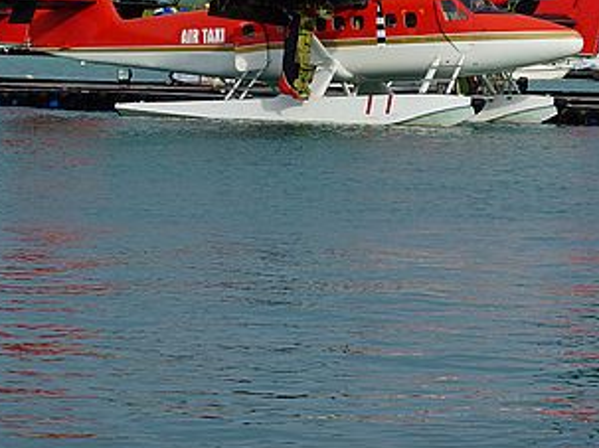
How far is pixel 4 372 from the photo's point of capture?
1760cm

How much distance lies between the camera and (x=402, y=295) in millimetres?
22947

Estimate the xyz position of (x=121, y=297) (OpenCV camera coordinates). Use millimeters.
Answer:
(-1912, 786, 22837)

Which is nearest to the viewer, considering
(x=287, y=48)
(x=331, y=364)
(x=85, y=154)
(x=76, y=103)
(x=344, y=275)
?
(x=331, y=364)

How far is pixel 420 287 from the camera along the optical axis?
77.7 ft

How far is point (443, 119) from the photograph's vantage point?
2108 inches

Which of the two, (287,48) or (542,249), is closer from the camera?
(542,249)

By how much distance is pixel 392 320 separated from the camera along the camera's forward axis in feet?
68.4

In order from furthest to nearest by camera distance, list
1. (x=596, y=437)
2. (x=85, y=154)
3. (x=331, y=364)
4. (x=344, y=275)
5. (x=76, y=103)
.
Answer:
(x=76, y=103), (x=85, y=154), (x=344, y=275), (x=331, y=364), (x=596, y=437)

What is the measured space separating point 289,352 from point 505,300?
443 centimetres

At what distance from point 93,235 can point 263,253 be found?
3.43m

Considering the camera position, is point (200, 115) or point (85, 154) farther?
point (200, 115)

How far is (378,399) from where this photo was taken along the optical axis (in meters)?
16.2

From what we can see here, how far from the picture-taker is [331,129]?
55.2 meters

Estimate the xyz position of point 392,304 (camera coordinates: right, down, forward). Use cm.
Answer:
(98, 85, 2208)

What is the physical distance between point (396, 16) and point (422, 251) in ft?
90.3

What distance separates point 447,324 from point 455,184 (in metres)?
18.4

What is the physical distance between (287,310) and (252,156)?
24.3 metres

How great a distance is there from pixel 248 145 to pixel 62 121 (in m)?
12.6

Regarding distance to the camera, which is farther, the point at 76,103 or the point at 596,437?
the point at 76,103

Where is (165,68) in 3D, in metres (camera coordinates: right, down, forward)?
(-3.84, -4.47, 60.37)

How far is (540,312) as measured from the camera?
2154 cm

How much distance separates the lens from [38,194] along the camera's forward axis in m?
36.7
